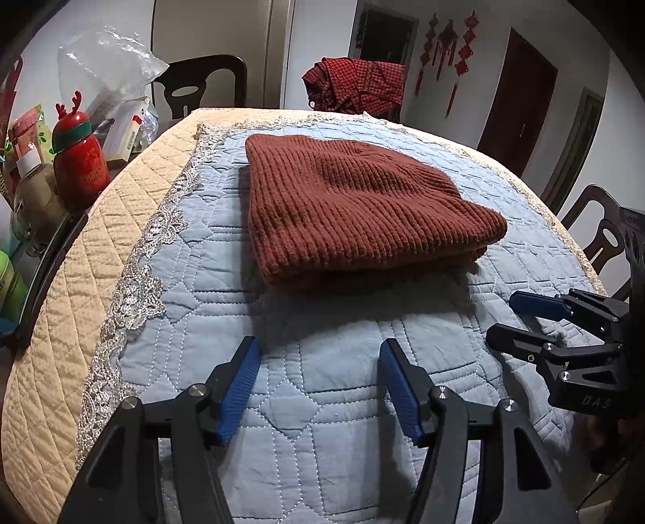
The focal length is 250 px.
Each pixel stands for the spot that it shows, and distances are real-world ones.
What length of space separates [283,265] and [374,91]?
3.605 feet

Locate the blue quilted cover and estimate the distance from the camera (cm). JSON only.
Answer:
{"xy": [323, 387], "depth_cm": 10.8}

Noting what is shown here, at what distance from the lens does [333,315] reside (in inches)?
5.28

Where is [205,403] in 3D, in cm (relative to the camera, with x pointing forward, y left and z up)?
(7.0, 3.8, -4.3)

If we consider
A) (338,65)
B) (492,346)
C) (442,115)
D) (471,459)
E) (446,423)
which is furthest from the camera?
(442,115)

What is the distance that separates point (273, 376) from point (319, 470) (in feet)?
0.163

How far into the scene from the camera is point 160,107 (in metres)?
0.576

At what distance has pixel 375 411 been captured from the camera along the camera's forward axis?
0.333 ft

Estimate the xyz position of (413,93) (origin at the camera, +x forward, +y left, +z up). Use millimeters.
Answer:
(2330, -1195, 2315)

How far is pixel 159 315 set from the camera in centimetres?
11.7

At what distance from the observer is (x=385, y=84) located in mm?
804

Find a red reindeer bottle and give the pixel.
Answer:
[78, 161]

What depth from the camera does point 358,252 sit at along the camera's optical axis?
0.116m

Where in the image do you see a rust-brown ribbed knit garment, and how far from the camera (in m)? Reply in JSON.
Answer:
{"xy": [355, 209], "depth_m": 0.134}

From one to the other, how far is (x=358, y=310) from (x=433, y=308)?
5.1cm

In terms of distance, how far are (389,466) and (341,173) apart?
6.86 inches

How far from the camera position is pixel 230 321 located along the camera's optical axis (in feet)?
0.406

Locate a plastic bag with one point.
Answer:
(109, 61)

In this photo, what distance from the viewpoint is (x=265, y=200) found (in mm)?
131

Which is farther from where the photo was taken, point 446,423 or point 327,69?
point 327,69

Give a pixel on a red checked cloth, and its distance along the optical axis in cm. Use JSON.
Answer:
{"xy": [358, 85], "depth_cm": 81.4}

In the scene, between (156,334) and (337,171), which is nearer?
(156,334)
